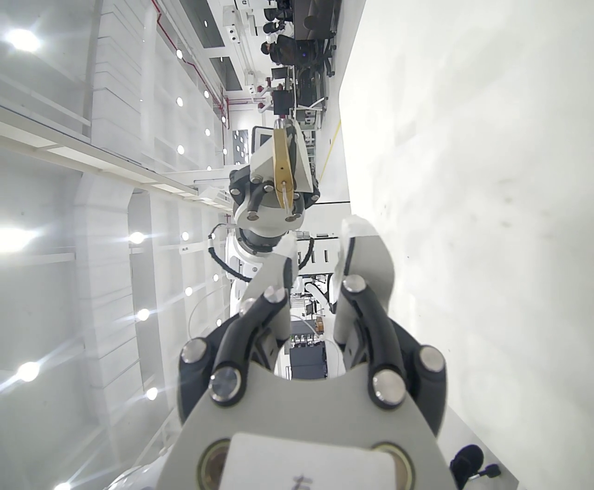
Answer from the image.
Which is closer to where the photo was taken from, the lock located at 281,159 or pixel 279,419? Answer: Pretty sure it's pixel 279,419.
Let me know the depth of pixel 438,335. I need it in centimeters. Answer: It's about 24 cm away.
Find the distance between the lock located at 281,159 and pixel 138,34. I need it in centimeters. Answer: Somewhere around 518 cm.
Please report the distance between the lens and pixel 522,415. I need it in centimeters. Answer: It's about 14 cm away.
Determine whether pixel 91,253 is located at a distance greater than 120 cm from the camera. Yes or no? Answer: Yes
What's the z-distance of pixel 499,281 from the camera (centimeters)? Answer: About 16 cm.
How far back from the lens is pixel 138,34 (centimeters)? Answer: 326 cm from the camera.
